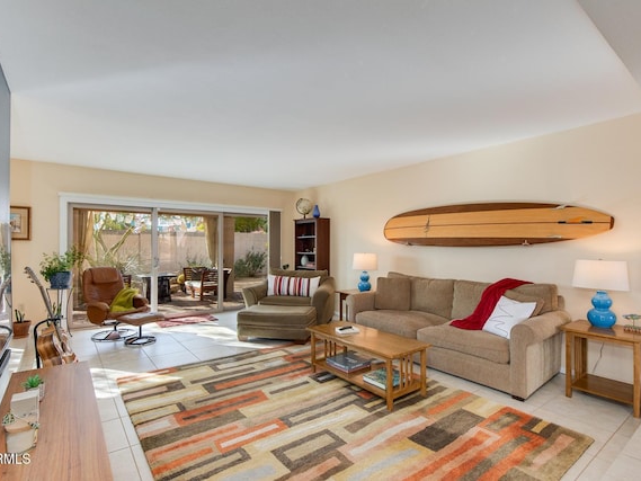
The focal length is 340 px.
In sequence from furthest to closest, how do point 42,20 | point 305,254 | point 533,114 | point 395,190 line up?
point 305,254
point 395,190
point 533,114
point 42,20

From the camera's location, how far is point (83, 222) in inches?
196

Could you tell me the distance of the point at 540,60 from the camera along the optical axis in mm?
2130

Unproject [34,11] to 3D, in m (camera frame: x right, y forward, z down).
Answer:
(-1.37, 1.59, -1.09)

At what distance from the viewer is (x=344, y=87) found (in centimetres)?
247

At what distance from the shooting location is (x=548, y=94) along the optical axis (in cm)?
261

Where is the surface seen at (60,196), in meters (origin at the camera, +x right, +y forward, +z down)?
(-3.64, 4.66, -0.61)

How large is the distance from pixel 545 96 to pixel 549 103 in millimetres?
168

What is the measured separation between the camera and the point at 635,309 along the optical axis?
302 centimetres

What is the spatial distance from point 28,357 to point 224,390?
7.87 feet

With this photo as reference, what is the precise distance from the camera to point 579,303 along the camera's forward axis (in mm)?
3345

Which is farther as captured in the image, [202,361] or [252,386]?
[202,361]

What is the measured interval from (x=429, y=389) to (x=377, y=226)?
108 inches

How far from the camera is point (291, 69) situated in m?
2.21

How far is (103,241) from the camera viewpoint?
16.8 feet

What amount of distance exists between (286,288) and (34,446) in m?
3.84

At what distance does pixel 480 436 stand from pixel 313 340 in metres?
1.56

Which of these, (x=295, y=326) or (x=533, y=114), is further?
(x=295, y=326)

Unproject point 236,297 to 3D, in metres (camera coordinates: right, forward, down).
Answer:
(-1.61, 6.44, 1.09)

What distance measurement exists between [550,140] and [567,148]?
0.58 ft

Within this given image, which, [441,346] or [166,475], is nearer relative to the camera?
[166,475]

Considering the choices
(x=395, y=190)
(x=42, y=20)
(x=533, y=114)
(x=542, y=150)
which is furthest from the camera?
(x=395, y=190)

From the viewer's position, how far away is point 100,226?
5.13 metres
